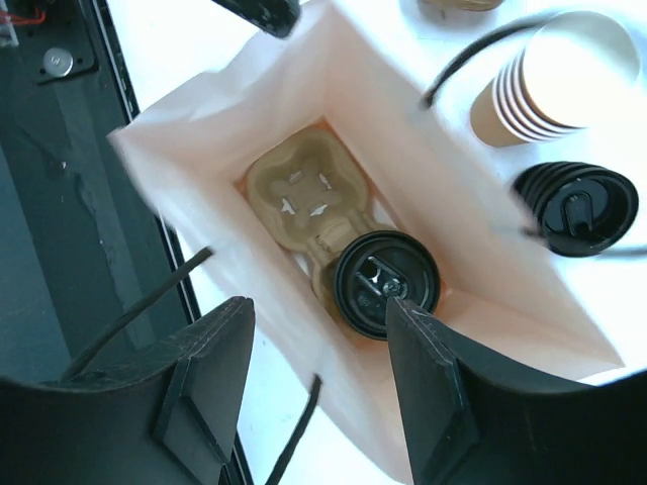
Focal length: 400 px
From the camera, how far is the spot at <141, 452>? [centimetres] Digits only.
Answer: 6.4
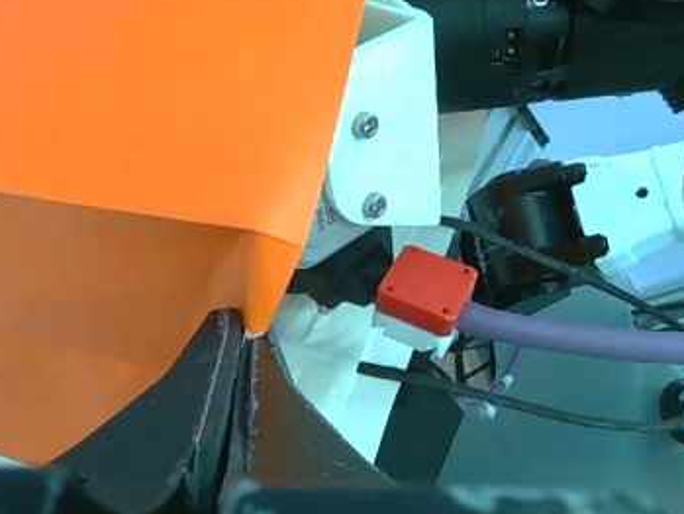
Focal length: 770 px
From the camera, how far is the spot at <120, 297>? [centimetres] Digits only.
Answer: 15.1
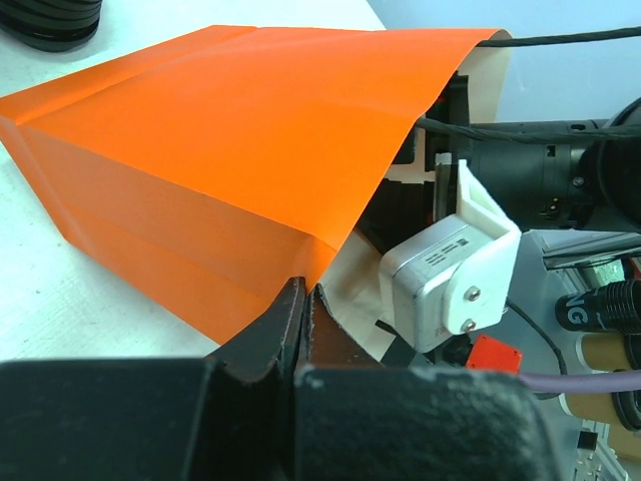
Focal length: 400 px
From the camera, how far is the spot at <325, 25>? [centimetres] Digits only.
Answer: 56.6
